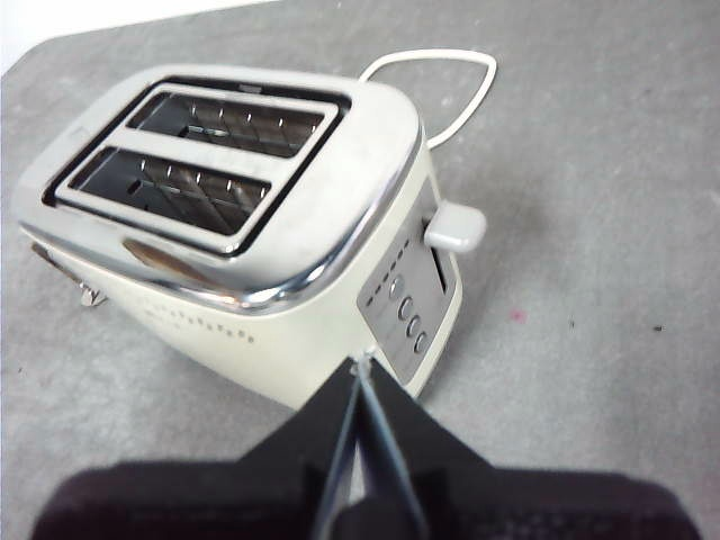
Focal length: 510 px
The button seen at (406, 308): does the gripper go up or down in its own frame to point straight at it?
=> down
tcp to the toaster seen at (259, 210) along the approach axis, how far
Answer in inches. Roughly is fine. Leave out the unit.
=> 5
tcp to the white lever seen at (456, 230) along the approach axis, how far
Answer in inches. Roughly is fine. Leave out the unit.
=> 5
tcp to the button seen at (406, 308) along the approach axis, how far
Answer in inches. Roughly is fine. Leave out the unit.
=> 5
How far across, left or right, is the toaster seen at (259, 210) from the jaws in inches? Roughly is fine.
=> 2 left
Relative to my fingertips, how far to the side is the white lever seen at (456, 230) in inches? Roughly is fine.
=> 2 right
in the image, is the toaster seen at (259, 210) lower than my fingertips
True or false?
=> False.
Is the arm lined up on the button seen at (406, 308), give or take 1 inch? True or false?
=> False.
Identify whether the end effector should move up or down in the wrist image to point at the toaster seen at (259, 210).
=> up
